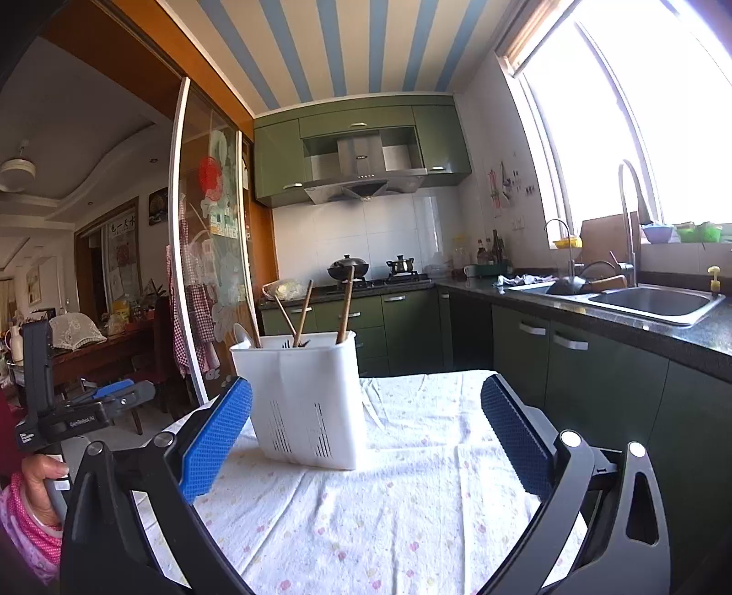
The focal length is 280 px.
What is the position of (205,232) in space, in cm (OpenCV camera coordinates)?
(-86.6, -38.2, 134.5)

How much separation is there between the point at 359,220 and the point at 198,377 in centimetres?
185.8

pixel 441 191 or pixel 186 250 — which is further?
pixel 441 191

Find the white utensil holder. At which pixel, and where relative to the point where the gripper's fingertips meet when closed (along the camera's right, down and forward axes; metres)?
[307, 403], offset (-0.061, 0.071, 0.155)

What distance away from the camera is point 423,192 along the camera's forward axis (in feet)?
7.905

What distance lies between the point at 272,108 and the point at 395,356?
7.432 feet

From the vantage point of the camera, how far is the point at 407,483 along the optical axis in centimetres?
25.6

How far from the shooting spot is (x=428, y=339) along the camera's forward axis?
1.982 m

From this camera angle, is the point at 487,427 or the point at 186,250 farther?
the point at 186,250

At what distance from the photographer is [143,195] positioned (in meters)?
2.389

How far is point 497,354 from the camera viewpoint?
3.331 feet

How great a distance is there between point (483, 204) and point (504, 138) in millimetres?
603

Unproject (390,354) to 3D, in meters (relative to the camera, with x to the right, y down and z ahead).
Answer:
(0.192, 0.372, 2.003)

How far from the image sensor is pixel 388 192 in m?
2.334

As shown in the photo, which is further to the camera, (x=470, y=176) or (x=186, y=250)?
(x=470, y=176)

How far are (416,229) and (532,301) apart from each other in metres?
1.843

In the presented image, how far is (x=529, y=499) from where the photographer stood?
0.184 meters

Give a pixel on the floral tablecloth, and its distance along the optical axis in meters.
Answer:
(389, 513), 0.214 meters

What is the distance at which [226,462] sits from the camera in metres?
0.308
